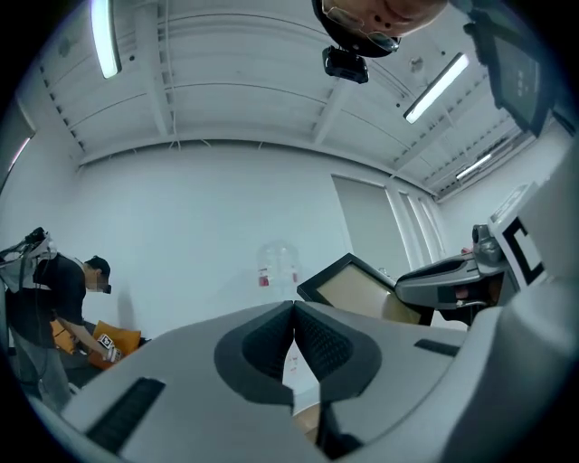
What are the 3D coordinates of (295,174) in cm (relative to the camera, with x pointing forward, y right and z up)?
(161.9, 6.2, 71.5)

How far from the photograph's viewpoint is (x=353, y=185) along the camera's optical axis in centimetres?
207.8

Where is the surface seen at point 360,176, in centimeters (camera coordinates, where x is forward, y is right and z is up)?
(207.7, 118.8, 93.0)

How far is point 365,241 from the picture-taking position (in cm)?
168.8

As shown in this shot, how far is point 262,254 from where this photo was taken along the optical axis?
2.725 feet

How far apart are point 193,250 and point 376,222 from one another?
7.833 ft

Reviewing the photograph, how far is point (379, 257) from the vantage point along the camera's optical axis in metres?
1.676

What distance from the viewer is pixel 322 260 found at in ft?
4.248

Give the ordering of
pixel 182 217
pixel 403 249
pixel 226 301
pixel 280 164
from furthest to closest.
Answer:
pixel 403 249 > pixel 280 164 > pixel 182 217 > pixel 226 301

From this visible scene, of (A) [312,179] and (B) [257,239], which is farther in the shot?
(A) [312,179]

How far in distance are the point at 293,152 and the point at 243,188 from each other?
0.956 m

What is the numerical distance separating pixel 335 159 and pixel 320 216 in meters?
1.194

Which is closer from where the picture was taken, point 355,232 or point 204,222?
point 204,222

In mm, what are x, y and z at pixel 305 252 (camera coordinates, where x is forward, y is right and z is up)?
(1281, 142, -203)

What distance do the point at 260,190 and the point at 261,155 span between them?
1.915ft

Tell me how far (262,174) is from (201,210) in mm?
766

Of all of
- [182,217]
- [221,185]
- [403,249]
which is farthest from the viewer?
[403,249]

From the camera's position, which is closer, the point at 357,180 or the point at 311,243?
the point at 311,243

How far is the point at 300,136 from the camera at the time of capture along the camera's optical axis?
1.653 m

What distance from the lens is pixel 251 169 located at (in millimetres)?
1473

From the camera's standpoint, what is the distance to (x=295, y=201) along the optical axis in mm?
1467

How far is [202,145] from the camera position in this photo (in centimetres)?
143.5

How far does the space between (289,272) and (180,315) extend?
95.9cm
